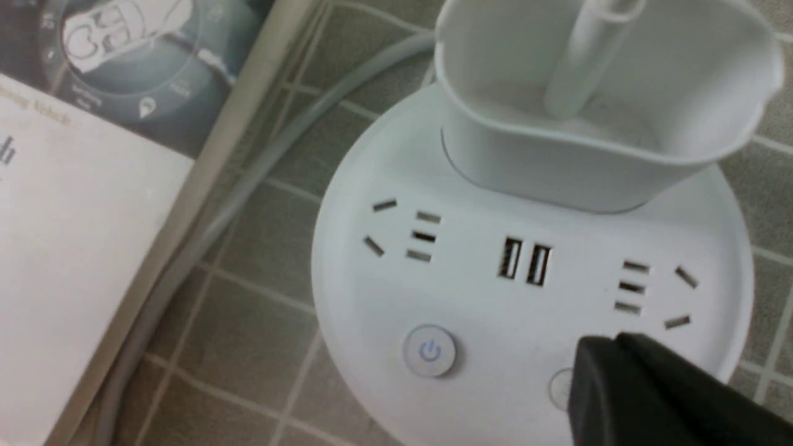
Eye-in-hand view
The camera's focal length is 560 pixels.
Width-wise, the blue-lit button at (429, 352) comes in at 1.6 centimetres.
